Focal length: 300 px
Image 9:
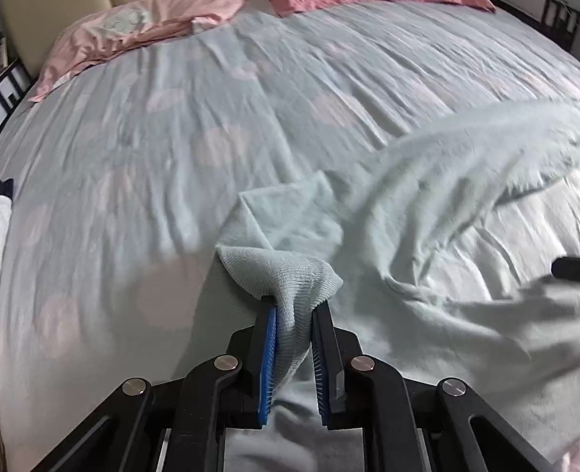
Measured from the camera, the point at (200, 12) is 459 mm away.
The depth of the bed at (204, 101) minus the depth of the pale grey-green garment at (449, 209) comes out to 101 mm.
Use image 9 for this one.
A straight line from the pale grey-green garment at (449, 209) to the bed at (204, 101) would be 280 mm long.
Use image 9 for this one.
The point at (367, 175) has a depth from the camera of 239 mm.
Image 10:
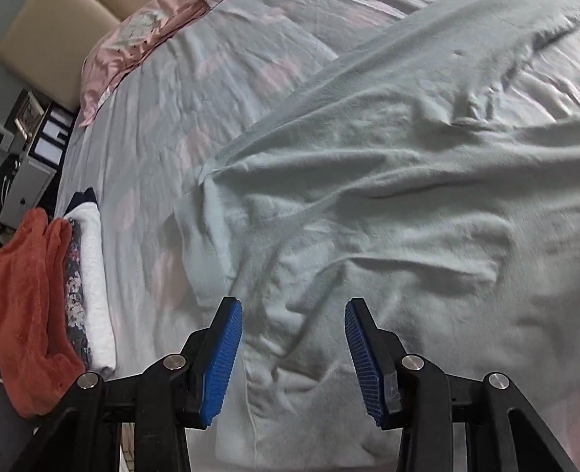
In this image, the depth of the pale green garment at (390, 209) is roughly 210 mm.
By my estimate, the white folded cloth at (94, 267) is 380 mm from the camera.
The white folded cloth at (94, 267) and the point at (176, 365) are 401 mm apart.
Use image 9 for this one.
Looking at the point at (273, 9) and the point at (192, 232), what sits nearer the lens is the point at (192, 232).
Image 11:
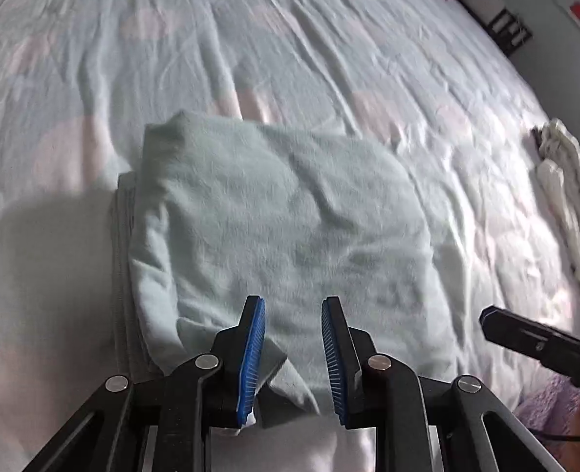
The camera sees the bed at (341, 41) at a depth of 345 mm.
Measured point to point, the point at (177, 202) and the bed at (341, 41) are 338 mm apart.
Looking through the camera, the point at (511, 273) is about 305 mm away.
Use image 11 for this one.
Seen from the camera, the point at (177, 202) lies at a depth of 158 mm.
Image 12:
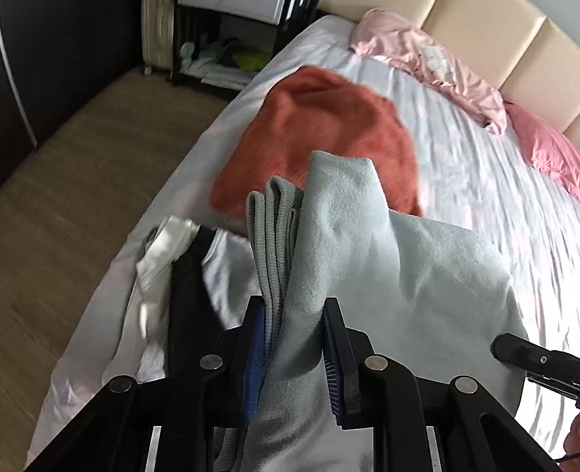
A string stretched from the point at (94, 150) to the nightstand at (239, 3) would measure 827 mm.
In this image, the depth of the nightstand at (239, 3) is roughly 887 mm.
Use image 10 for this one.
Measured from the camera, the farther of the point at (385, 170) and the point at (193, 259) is the point at (193, 259).
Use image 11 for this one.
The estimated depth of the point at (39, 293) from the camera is 150 mm.
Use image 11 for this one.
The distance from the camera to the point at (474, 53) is 552 mm.
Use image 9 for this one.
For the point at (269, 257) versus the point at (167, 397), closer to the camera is the point at (167, 397).
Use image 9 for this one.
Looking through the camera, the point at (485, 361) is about 161 mm away.
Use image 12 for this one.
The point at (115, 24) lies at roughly 985 mm from the camera.
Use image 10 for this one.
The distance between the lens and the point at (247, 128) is 335 mm.
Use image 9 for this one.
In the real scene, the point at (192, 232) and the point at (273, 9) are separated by 456 mm, point to point.
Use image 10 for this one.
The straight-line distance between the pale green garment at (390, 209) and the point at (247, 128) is 206 mm.
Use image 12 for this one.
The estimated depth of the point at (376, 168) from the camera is 346 mm.
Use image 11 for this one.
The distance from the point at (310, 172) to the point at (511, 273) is 297 mm.
